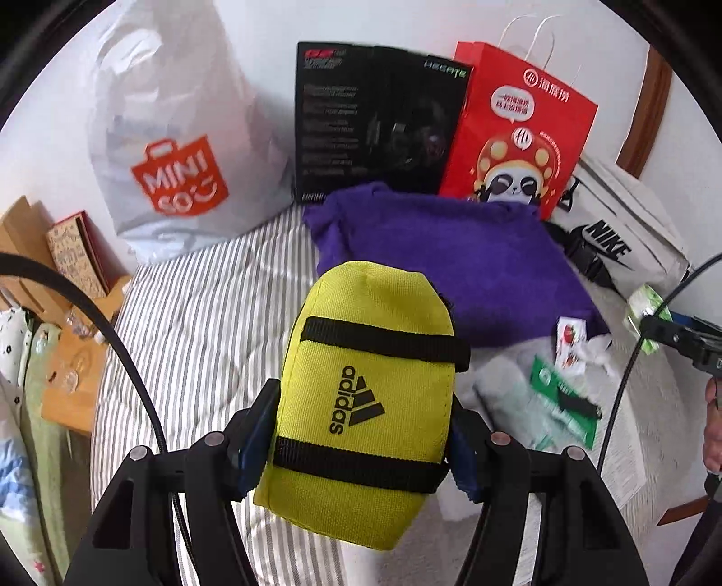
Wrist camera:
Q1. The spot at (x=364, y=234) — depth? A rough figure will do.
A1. ~11 in

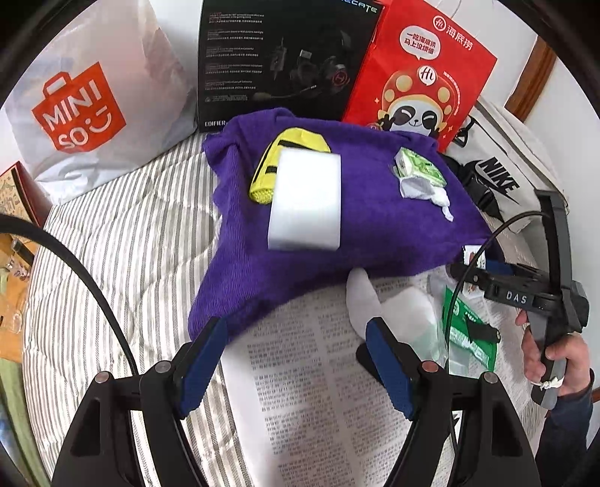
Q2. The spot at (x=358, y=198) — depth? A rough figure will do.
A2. ~10 in

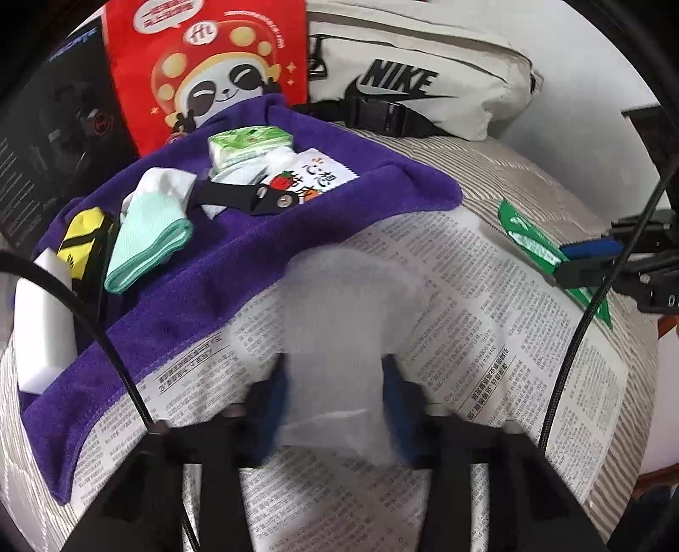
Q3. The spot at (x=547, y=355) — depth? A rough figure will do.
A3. ~5 in

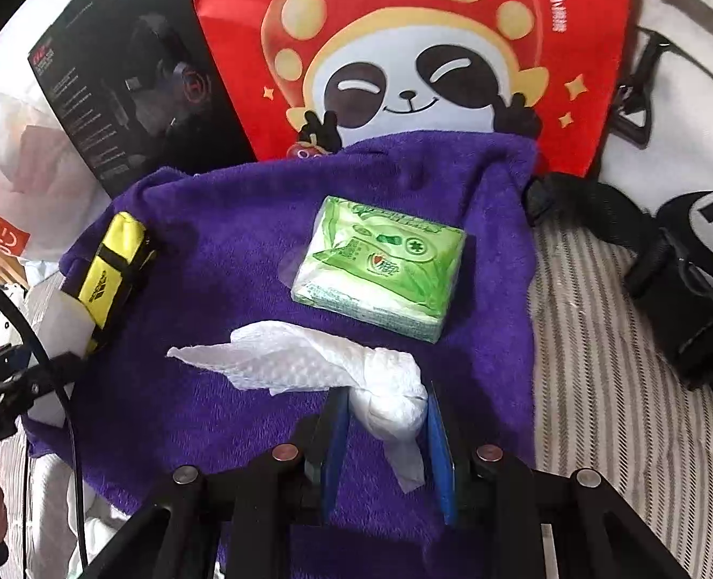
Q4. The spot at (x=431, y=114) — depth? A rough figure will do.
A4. ~6 in

